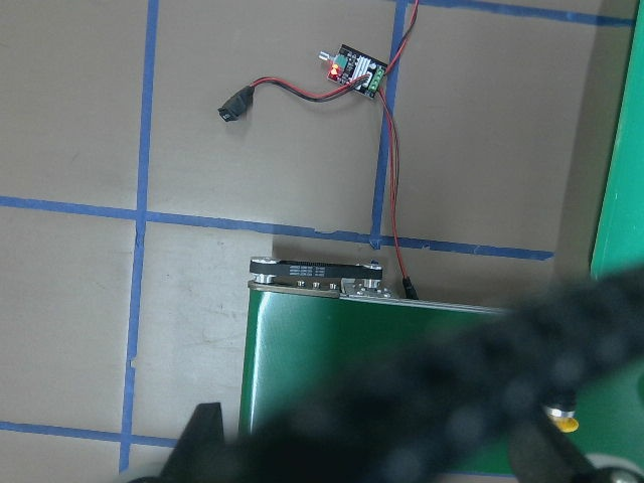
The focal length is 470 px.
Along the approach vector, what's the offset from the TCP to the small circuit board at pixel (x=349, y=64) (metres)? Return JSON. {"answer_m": 0.316}
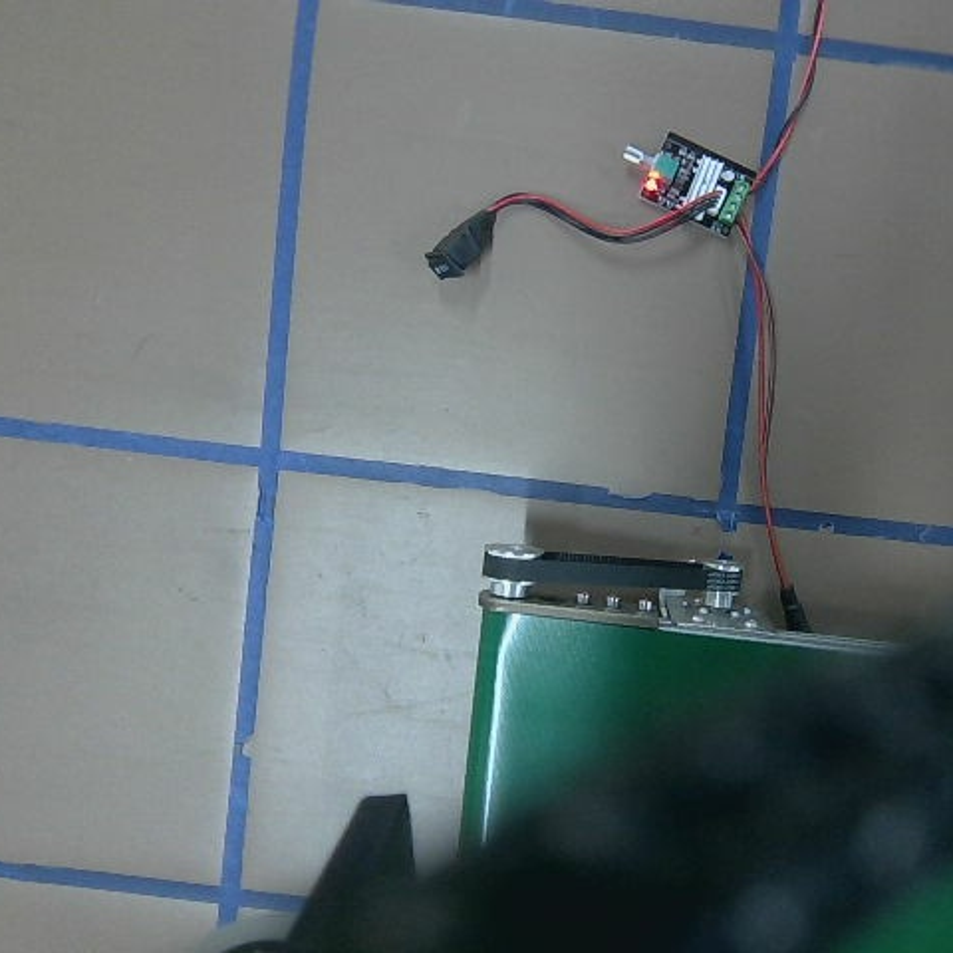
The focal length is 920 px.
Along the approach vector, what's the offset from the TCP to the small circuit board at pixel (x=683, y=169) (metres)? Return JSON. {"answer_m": 0.321}
